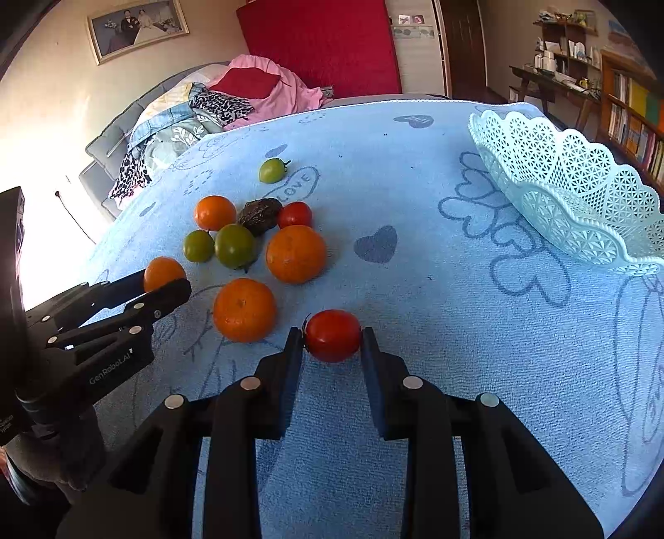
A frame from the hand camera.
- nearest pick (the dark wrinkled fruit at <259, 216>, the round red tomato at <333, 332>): round red tomato
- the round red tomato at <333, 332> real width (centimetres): 2.6
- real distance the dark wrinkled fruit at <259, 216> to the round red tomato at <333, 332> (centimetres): 12.1
